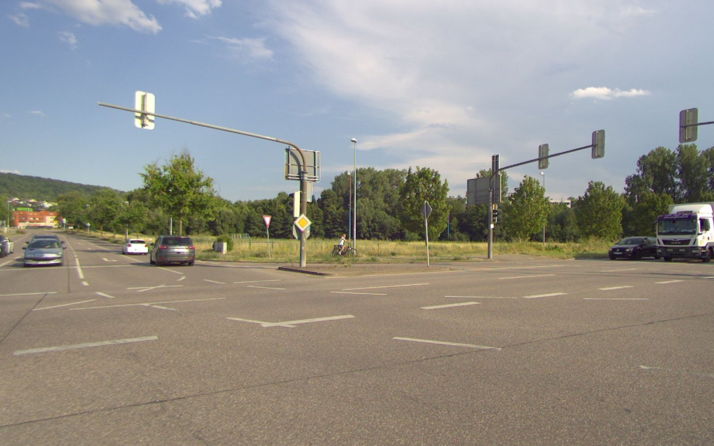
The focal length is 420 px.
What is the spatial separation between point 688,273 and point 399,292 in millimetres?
11067

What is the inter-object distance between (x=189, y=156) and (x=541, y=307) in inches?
1464

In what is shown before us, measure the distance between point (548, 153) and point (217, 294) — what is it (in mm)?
19721

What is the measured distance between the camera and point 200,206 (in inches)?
1497

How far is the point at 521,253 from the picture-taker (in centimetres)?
2760

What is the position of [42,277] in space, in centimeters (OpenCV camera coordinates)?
(-1025, 172, 1395)

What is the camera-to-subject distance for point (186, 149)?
38656mm

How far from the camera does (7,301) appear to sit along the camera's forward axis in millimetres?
8818

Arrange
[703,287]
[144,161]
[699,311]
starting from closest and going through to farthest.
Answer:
[699,311] < [703,287] < [144,161]

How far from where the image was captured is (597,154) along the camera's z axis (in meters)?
20.5

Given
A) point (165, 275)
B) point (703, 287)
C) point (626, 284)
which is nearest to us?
point (703, 287)

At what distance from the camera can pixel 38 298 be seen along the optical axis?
9169mm

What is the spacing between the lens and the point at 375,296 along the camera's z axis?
9.13 metres

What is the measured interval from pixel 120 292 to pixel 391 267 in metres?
9.70

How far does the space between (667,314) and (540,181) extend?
1821 inches

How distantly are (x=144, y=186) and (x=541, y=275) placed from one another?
3539 centimetres

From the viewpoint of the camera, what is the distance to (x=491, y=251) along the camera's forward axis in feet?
92.4

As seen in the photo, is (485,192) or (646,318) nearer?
(646,318)

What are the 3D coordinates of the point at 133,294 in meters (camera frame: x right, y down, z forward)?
(-5.13, 1.58, 9.77)

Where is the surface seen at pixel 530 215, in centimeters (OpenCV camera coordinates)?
(2110, -82, 5042)

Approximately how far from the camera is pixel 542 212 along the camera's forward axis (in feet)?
163

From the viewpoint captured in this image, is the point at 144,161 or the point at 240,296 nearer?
the point at 240,296

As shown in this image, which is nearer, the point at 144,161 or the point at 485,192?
the point at 485,192
